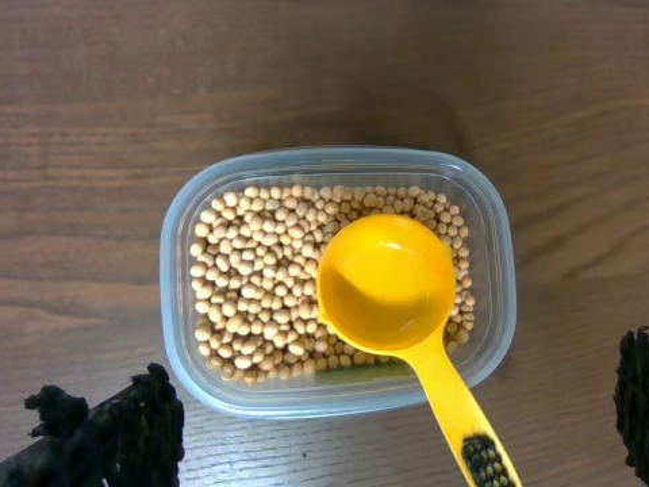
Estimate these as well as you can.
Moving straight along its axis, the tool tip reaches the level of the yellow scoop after 11.5 cm.
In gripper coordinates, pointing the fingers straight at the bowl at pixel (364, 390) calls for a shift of 0.9 cm to the left and 7.7 cm down.
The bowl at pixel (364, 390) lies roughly 11.5 cm from the fingertips.
